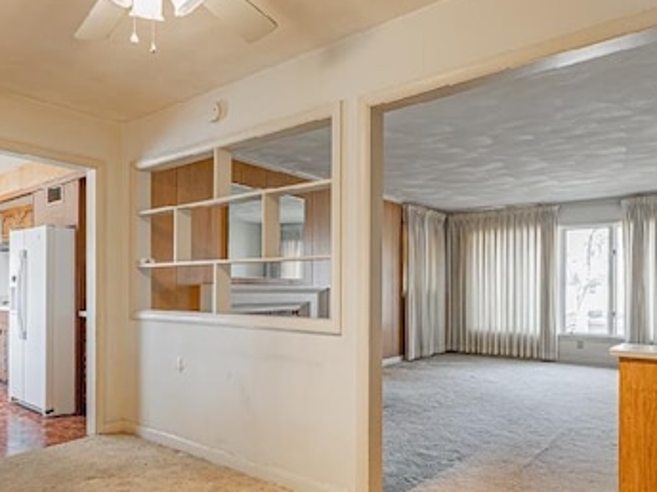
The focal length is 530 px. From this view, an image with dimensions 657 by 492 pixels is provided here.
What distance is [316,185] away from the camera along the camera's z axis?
3011 millimetres

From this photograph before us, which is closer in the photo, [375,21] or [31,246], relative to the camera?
[375,21]

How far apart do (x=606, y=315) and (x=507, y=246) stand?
1.68 m

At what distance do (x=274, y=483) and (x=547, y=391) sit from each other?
13.7 feet

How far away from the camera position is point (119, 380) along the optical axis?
3.88 metres

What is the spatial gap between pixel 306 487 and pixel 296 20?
2.42 meters

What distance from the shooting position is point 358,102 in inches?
112

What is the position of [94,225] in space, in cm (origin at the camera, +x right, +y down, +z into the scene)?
(-178, -15, 381)

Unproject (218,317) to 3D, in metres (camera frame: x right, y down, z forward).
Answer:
(-0.73, 0.47, 3.38)

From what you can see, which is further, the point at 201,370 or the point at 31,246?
the point at 31,246

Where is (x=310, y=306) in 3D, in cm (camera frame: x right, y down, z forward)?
(-24, 67, 582)

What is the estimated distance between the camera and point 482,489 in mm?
3095

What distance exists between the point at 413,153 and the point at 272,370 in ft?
10.3

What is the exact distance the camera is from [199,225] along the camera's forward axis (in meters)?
4.53

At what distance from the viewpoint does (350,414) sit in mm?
2724

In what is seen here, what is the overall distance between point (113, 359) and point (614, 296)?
740 cm

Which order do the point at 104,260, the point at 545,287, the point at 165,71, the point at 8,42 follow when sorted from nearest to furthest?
the point at 8,42 → the point at 165,71 → the point at 104,260 → the point at 545,287

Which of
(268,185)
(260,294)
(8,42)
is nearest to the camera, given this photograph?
(8,42)

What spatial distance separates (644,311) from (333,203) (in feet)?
22.3

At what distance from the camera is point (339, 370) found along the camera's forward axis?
2784 millimetres

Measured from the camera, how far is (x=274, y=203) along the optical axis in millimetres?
3306

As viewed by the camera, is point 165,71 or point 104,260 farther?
point 104,260

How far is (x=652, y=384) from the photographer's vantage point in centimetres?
200
